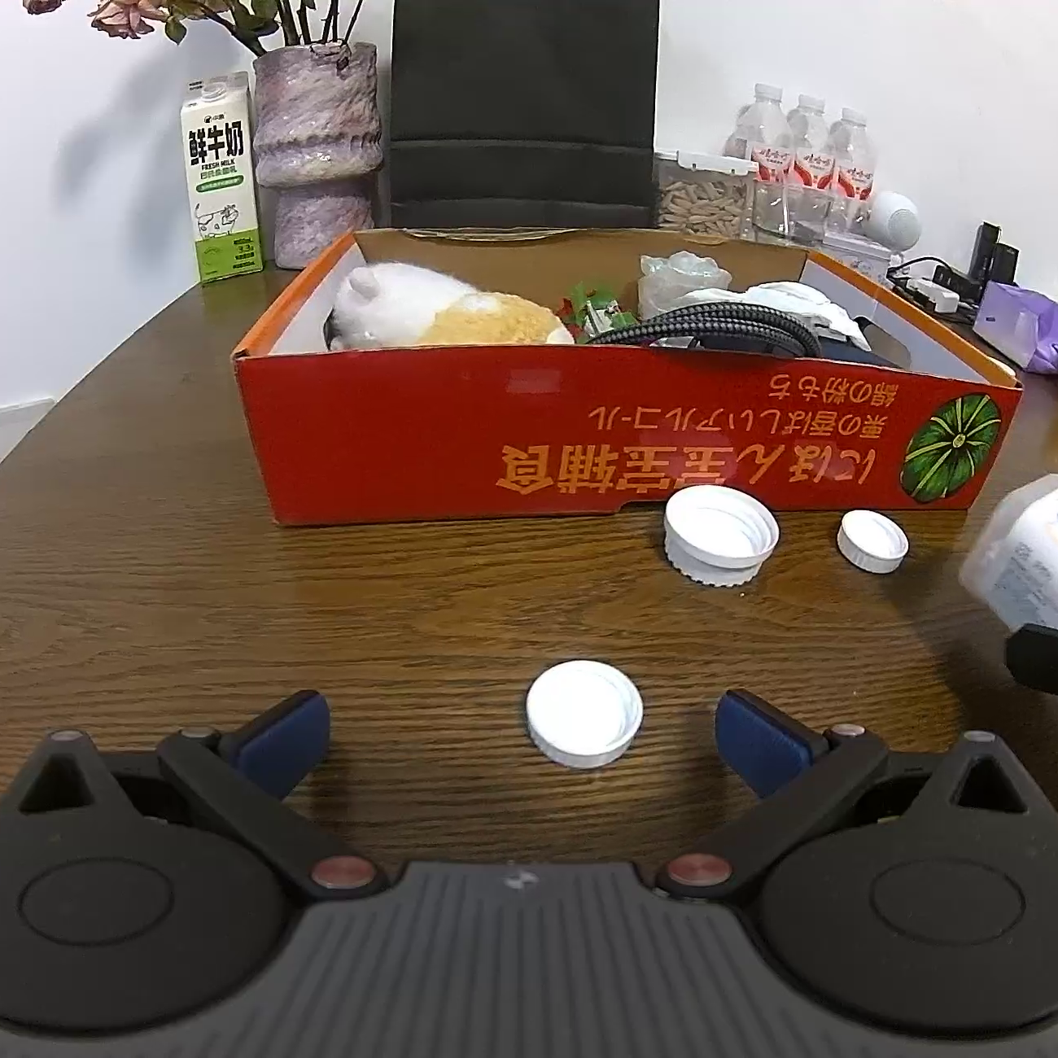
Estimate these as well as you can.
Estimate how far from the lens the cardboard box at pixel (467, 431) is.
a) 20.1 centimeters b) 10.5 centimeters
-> a
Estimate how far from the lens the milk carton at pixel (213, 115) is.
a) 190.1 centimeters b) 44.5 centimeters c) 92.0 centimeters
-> b
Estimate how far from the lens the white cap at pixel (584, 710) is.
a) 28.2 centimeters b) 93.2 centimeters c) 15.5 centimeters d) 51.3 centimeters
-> c
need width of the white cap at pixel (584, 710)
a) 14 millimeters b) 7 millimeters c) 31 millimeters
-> c
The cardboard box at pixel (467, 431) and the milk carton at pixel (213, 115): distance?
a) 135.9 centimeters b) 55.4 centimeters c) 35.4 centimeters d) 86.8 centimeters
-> b
